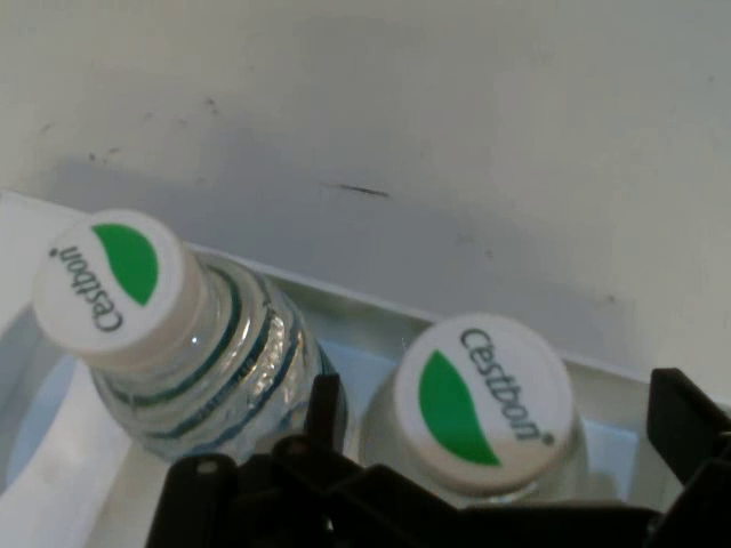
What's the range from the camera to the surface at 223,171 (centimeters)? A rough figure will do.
38 centimeters

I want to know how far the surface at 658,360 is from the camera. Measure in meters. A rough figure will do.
0.31 meters

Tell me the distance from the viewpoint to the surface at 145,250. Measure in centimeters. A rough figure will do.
14 centimeters

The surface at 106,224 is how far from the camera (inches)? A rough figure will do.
6 inches

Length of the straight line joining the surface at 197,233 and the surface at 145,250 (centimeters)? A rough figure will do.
23 centimeters

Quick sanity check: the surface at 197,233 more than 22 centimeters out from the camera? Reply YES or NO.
YES

